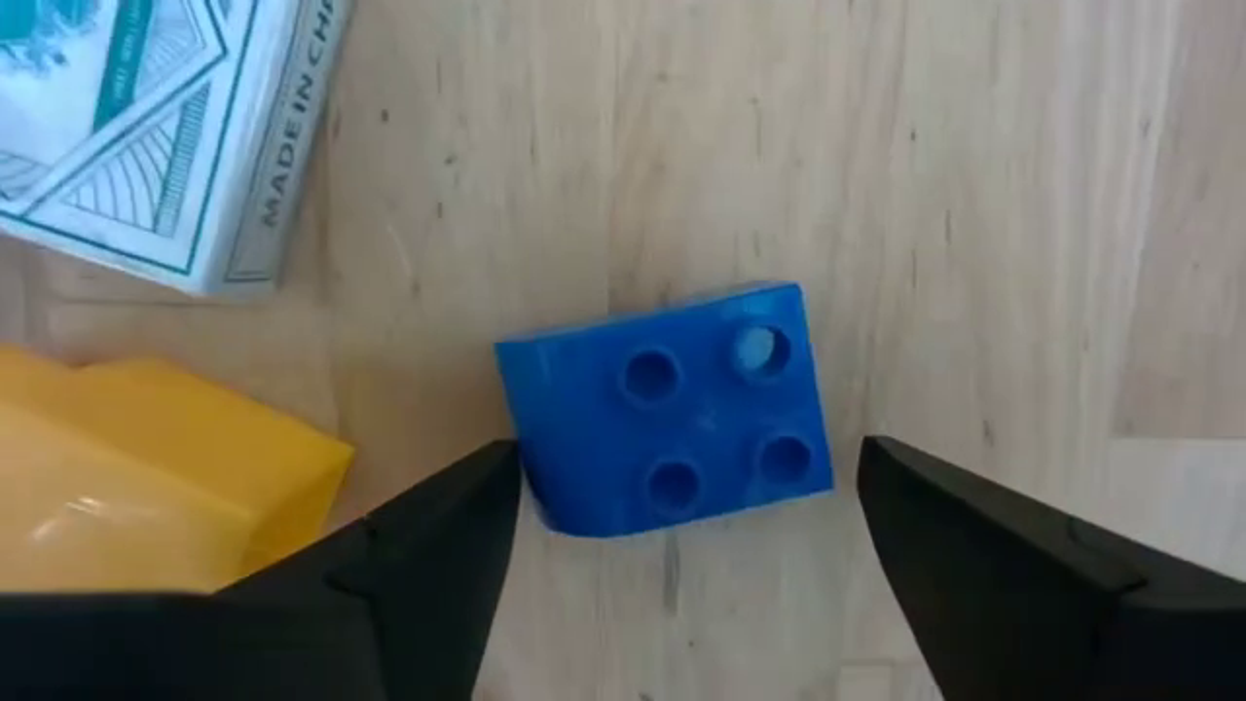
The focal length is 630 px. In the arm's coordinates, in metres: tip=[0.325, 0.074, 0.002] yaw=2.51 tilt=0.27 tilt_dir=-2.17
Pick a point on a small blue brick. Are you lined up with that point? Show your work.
Small blue brick: pixel (672, 407)
Where the gripper would land: (686, 460)
Gap right in the image ≈ -0.004 m
Gap up in the image ≈ 0.012 m
Image right, in the arm's axes = (cos(yaw), sin(yaw)) = (cos(2.51), sin(2.51)) = (-0.807, 0.590)
Image up, in the arm's axes = (-sin(yaw), cos(yaw)) = (-0.590, -0.807)
Move = gap right · image right + gap up · image up = -0.004 · (-0.807, 0.590) + 0.012 · (-0.590, -0.807) = (-0.004, -0.012) m
Goal = tip + move = (0.325, 0.074) + (-0.004, -0.012) = (0.321, 0.062) m
Length of the move = √((-0.004)² + (-0.012)²) = 0.013 m
Lined up (within 0.02 m)? 0.013 < 0.02, so yes
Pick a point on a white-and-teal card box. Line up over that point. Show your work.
White-and-teal card box: pixel (156, 117)
Where the gripper would land: (686, 460)
Gap right in the image ≈ -0.072 m
Gap up in the image ≈ 0.051 m
Image right, in the arm's axes = (cos(yaw), sin(yaw)) = (cos(2.51), sin(2.51)) = (-0.807, 0.590)
Image up, in the arm's axes = (-sin(yaw), cos(yaw)) = (-0.590, -0.807)
Move = gap right · image right + gap up · image up = -0.072 · (-0.807, 0.590) + 0.051 · (-0.590, -0.807) = (0.028, -0.084) m
Goal = tip + move = (0.325, 0.074) + (0.028, -0.084) = (0.353, -0.010) m
Length of the move = √(0.028² + (-0.084)²) = 0.089 m
Lined up before the move (within 0.02 m)? 0.089 ≥ 0.02, so no
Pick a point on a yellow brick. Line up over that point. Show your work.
Yellow brick: pixel (156, 487)
Where the gripper would land: (686, 460)
Gap right in the image ≈ -0.069 m
Gap up in the image ≈ 0.004 m
Image right, in the arm's axes = (cos(yaw), sin(yaw)) = (cos(2.51), sin(2.51)) = (-0.807, 0.590)
Image up, in the arm's axes = (-sin(yaw), cos(yaw)) = (-0.590, -0.807)
Move = gap right · image right + gap up · image up = -0.069 · (-0.807, 0.590) + 0.004 · (-0.590, -0.807) = (0.053, -0.044) m
Goal = tip + move = (0.325, 0.074) + (0.053, -0.044) = (0.378, 0.030) m
Length of the move = √(0.053² + (-0.044)²) = 0.069 m
Lined up before the move (within 0.02 m)? 0.069 ≥ 0.02, so no
